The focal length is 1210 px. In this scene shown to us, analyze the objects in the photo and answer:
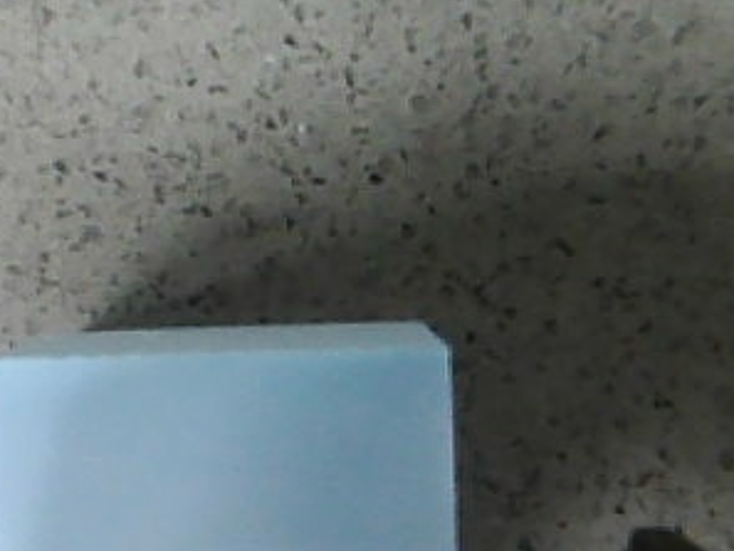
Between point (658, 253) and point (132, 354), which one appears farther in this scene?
point (658, 253)

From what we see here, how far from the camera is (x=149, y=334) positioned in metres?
0.195

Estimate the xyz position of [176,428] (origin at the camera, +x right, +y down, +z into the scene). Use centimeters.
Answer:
(-2.4, 1.9, 15.1)

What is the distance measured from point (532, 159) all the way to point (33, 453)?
10.2cm

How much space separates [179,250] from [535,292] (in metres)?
0.061

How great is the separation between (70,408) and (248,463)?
0.024 m

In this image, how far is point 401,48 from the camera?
0.211 meters

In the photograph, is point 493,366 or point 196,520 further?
point 493,366

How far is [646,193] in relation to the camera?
0.695 feet

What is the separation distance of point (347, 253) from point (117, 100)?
48mm

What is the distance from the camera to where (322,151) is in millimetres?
211

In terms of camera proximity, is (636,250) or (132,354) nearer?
(132,354)

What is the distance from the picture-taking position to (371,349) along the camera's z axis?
0.154m

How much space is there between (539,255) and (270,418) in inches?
2.98

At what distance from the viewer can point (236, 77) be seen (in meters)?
0.211

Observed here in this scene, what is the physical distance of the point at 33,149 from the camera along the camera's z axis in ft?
0.689

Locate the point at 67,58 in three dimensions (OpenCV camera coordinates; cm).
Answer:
(-5.2, -3.8, 21.0)

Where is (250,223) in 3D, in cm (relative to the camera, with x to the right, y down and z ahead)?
(-2.0, -0.9, 21.0)

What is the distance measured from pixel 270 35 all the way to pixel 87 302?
56mm

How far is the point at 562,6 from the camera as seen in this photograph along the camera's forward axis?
21.2 cm

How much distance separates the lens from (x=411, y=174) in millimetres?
211
